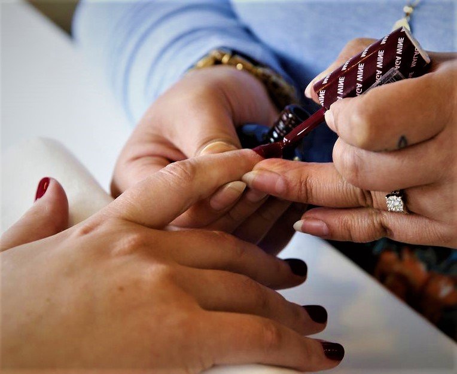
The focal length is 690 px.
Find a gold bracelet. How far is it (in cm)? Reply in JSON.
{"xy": [257, 70], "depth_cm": 41.6}
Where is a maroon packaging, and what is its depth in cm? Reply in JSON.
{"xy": [375, 68], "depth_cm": 27.3}
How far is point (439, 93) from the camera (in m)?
0.252
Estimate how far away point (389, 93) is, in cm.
25.0
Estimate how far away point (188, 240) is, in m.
0.299
